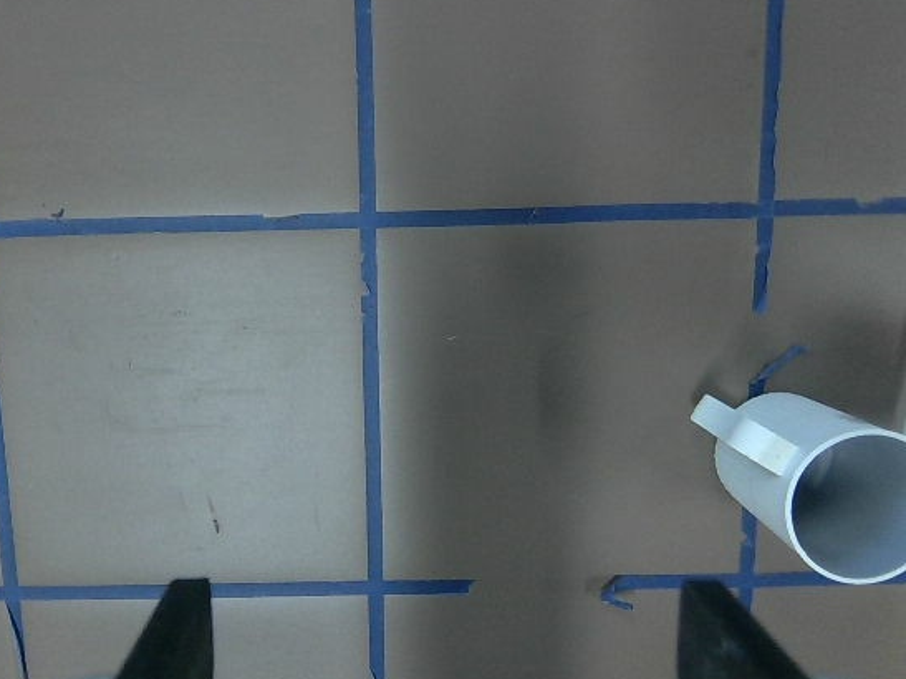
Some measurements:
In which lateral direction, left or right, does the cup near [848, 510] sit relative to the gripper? right
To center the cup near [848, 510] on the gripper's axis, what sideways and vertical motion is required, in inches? right by 10 inches, down by 3 inches
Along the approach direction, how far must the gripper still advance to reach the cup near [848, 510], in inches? approx. 11 inches
